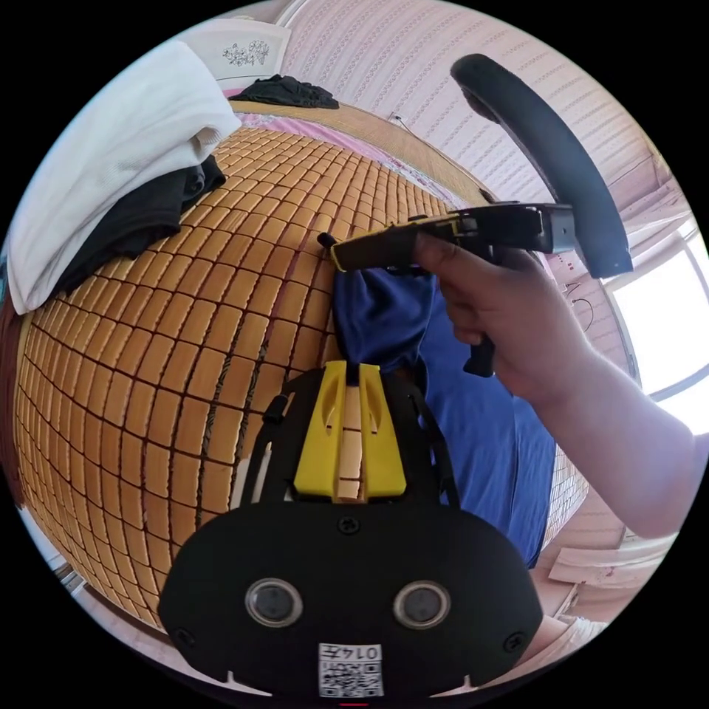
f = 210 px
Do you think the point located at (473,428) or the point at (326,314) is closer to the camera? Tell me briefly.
Should be the point at (326,314).

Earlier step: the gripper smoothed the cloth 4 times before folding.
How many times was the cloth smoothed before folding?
The cloth was smoothed 4 times before folding.

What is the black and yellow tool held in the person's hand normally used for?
Gripping and picking things up

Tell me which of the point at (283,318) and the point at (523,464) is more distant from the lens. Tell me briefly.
The point at (523,464), by depth.

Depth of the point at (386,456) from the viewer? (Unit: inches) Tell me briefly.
Its depth is about 2.8 inches.

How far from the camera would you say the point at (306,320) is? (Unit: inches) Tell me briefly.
About 7.1 inches from the camera.

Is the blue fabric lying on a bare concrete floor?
No, it's on a tiled mat.

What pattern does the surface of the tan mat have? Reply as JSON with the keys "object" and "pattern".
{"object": "tan mat", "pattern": "grid of small rectangular tiles"}

